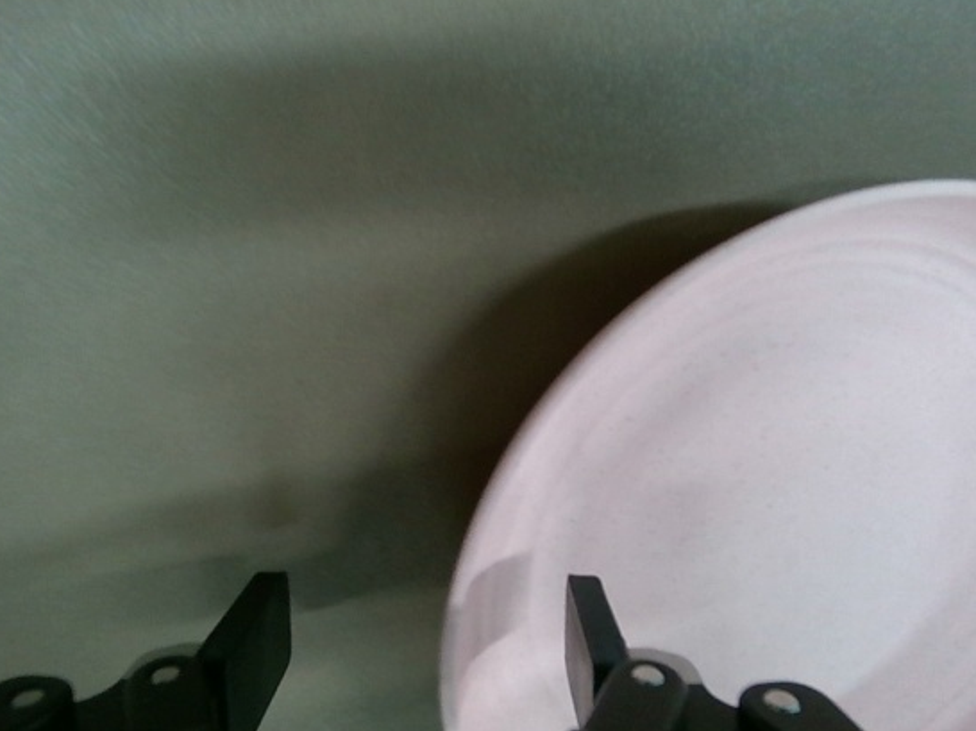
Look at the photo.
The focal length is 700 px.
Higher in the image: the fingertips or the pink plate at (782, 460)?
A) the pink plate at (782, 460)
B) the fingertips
A
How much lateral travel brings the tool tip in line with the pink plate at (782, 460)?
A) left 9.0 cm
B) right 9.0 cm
B
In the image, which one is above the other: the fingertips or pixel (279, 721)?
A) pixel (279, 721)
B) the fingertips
B
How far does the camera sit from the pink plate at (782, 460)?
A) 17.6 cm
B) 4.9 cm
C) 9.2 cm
A
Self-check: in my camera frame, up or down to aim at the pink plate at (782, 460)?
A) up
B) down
A
